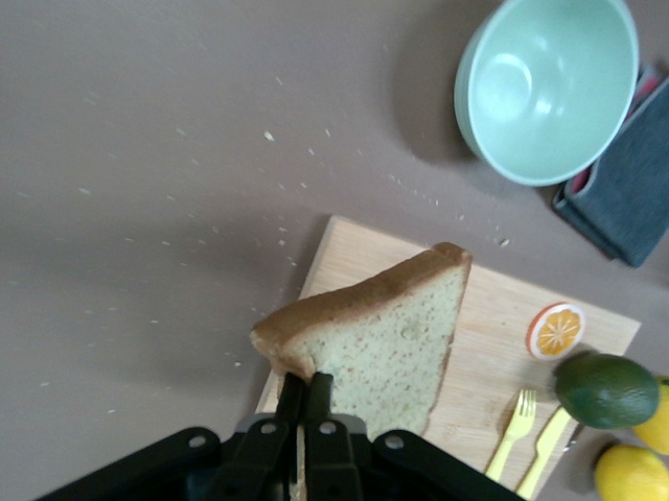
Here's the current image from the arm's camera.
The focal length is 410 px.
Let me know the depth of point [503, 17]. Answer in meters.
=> 0.244
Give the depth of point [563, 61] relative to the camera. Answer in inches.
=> 10.8
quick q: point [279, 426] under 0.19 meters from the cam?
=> yes
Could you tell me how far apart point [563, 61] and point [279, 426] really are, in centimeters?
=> 29.7
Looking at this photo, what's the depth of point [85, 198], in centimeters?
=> 25.8
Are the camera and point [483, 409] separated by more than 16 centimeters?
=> yes
